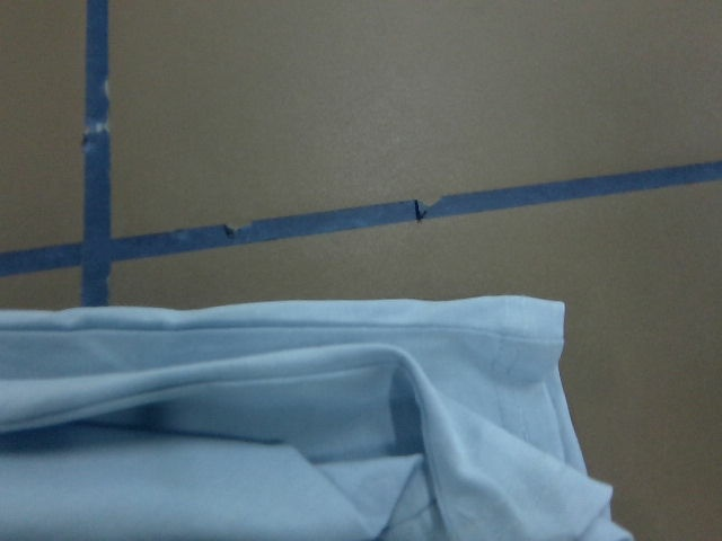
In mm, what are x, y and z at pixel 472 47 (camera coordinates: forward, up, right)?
(268, 114, 56)

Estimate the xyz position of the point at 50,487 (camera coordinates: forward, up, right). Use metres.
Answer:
(0.146, -0.061, -0.088)

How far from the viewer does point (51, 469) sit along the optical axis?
150mm

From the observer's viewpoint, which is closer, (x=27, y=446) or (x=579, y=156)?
(x=27, y=446)

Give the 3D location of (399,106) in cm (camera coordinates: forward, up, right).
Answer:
(24.4, 7.6, 1.8)

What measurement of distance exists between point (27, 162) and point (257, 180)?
0.299 ft

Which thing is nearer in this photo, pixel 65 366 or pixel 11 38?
pixel 65 366

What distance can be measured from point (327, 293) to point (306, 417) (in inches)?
1.87

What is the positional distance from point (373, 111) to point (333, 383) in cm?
13.2

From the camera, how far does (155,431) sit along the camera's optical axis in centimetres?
16.3

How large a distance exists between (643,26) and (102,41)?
0.28m

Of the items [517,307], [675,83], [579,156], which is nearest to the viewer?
[517,307]

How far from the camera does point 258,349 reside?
175mm

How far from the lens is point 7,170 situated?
0.20 m

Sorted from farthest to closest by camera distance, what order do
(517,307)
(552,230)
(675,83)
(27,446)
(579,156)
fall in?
(675,83) → (579,156) → (552,230) → (517,307) → (27,446)

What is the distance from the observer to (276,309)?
0.18 metres

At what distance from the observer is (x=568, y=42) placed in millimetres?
278

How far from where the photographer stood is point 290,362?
0.548ft

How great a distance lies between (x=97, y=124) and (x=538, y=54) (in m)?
0.22

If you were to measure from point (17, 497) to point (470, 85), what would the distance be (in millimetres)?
241

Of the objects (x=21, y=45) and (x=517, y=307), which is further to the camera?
(x=21, y=45)

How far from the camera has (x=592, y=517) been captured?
159 mm

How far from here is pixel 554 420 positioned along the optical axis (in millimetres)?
179
